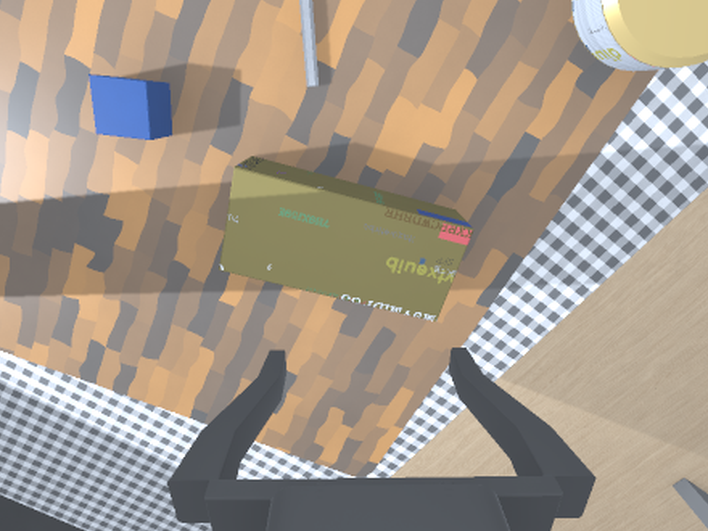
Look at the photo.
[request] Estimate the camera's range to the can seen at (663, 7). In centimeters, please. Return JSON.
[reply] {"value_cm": 18.0}
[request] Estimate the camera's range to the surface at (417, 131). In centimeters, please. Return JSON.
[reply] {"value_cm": 23.3}
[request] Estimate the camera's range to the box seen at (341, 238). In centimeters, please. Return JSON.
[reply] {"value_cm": 21.5}
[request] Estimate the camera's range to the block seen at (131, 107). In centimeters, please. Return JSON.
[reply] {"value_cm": 19.9}
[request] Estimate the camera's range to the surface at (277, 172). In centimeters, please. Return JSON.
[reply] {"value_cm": 21.3}
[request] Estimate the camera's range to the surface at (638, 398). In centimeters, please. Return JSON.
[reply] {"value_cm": 146.0}
